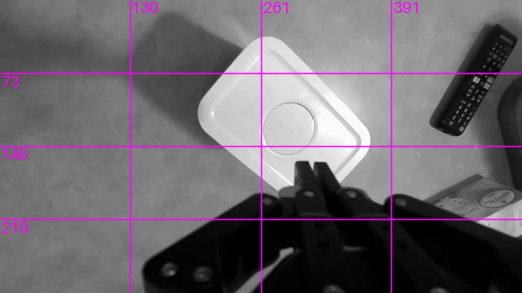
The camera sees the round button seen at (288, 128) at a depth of 27.9 centimetres.
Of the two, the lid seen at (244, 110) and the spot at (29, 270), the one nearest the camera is the lid seen at (244, 110).
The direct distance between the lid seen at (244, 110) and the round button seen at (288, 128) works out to 4.4 centimetres.
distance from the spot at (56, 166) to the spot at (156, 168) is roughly 13.2 centimetres
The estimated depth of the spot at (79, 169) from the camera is 41.8 centimetres.
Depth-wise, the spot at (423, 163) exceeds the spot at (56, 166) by 11.1 centimetres.
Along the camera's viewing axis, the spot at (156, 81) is 40.1 centimetres out.
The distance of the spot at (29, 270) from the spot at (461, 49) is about 74.4 centimetres.
